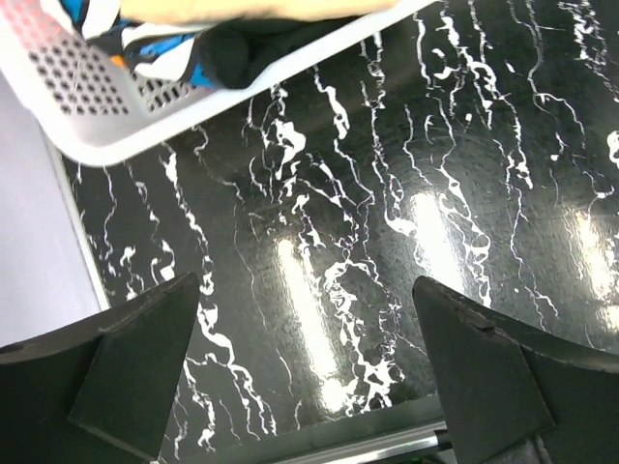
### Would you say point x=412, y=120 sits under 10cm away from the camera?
No

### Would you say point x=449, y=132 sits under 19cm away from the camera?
No

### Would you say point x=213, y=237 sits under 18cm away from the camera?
No

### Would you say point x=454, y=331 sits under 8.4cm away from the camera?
No

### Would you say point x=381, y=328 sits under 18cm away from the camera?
No

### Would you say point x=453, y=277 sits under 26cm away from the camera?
No

